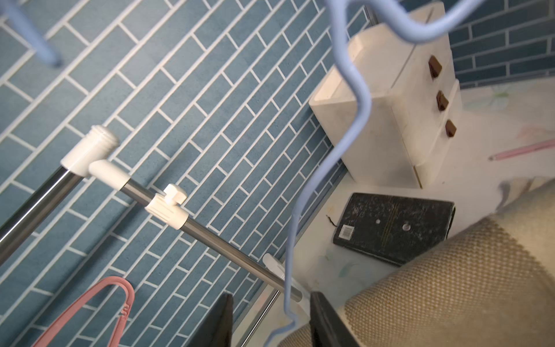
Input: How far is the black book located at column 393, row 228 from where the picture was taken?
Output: Relative to the camera, the black book located at column 393, row 228 sits at a depth of 43.0cm.
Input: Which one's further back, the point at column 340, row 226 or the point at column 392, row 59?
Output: Of the point at column 340, row 226 and the point at column 392, row 59, the one with the larger depth is the point at column 340, row 226.
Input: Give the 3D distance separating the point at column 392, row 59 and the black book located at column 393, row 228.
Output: distance from the point at column 392, row 59 to the black book located at column 393, row 228 is roughly 33.5cm
